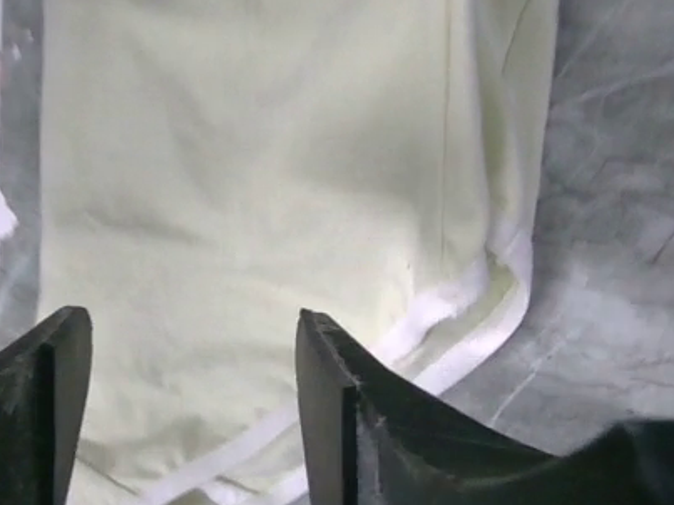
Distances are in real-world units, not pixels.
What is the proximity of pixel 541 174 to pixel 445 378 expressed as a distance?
6.0 centimetres

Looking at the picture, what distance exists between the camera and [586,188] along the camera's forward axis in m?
0.181

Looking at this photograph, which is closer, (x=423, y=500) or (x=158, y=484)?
(x=423, y=500)

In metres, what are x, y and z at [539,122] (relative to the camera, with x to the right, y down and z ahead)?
(0.047, -0.031, 0.181)

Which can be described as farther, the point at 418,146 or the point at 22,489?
the point at 418,146

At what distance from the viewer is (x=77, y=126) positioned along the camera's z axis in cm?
23.5

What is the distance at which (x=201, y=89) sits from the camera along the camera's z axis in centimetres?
21.3

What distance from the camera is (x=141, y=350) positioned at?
25.1cm

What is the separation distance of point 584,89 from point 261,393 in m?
0.131

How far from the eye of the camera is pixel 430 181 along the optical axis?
188 mm

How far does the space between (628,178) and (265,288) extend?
10.3 cm

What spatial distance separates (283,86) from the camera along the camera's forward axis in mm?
200

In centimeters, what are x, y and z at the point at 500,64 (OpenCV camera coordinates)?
(3.7, -4.4, 17.6)

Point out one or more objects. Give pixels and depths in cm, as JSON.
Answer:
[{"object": "cloth", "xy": [189, 338], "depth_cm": 24.2}]

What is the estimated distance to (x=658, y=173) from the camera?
0.574ft

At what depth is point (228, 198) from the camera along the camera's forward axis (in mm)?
220

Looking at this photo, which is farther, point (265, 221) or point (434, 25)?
point (265, 221)
